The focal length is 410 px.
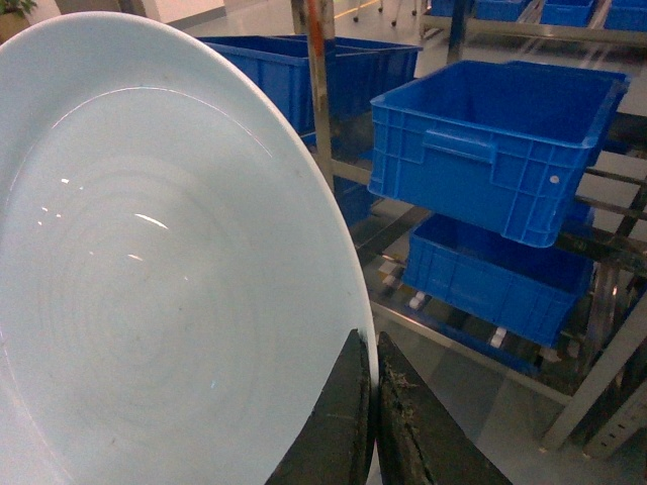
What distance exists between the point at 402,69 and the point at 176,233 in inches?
54.39

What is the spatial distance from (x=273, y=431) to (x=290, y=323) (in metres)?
0.032

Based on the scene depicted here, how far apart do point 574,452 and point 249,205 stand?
1235mm

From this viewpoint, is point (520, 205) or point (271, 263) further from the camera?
point (520, 205)

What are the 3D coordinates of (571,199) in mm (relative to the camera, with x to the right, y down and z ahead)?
(363, -79, 603)

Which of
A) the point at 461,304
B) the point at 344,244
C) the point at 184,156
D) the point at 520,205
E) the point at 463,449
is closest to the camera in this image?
the point at 463,449

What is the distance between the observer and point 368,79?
1.149 meters

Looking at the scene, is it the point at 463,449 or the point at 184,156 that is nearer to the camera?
the point at 463,449

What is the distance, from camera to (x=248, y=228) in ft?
0.370

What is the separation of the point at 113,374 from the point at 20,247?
5.6cm

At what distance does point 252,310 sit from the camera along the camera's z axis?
11.6cm

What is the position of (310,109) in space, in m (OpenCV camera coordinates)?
(-0.045, -0.342, 0.970)

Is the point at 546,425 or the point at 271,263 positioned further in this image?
the point at 546,425

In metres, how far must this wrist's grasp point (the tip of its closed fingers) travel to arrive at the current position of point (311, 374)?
0.016

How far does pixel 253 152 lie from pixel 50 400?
119 mm

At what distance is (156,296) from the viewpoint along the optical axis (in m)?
0.128

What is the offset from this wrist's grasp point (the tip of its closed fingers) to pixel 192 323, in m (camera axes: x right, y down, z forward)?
(-0.051, -0.001, 0.023)

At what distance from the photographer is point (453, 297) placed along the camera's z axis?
1.074 metres

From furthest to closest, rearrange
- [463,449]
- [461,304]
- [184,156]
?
[461,304] > [184,156] > [463,449]

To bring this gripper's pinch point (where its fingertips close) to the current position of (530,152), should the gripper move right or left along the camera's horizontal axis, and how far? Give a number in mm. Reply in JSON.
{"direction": "right", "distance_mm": 257}

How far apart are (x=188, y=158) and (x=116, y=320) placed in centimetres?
6.1

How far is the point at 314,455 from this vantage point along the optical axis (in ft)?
0.206

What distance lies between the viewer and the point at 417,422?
0.228ft

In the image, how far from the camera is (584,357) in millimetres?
1007

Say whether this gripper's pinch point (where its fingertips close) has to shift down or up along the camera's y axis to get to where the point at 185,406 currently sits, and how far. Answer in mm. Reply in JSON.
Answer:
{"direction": "down", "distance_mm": 27}

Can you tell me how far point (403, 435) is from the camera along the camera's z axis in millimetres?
69

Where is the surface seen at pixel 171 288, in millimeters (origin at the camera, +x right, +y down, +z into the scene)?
(-49, 11, 126)
